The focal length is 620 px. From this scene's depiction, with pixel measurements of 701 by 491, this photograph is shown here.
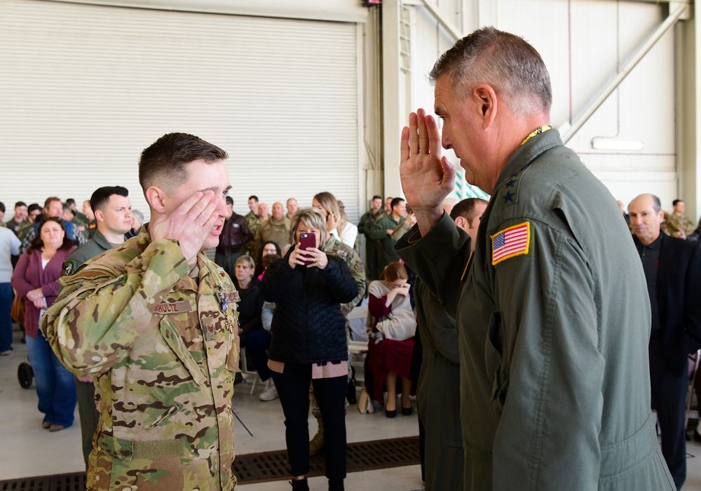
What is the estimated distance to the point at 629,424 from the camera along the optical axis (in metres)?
1.27

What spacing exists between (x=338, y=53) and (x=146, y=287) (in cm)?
1150

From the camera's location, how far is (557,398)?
1131 millimetres

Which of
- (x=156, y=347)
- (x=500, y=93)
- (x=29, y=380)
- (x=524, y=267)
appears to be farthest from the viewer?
(x=29, y=380)

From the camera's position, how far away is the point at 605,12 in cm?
1354

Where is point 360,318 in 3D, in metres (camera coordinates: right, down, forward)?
(0.11, 0.80, 6.77)

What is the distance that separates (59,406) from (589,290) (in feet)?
16.7

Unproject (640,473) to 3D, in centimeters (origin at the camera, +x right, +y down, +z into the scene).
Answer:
(60, 47, 127)

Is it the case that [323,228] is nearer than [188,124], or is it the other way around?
[323,228]

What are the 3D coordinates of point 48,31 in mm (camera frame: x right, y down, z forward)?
(-5429, -3840, 11133)

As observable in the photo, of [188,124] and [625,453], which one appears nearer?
[625,453]

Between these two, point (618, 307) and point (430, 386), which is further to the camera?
point (430, 386)

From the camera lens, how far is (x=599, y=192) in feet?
4.26

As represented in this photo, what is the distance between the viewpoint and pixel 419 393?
3.03 metres

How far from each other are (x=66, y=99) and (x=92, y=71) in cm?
70

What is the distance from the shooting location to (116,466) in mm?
1807

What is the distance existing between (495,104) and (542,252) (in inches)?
16.2

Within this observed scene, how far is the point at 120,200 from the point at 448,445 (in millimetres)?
2571

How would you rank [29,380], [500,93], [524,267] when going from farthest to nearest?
1. [29,380]
2. [500,93]
3. [524,267]

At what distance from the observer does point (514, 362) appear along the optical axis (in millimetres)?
1159

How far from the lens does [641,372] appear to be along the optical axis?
1.31 metres

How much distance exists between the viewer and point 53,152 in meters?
11.3

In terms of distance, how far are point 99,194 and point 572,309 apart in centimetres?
357
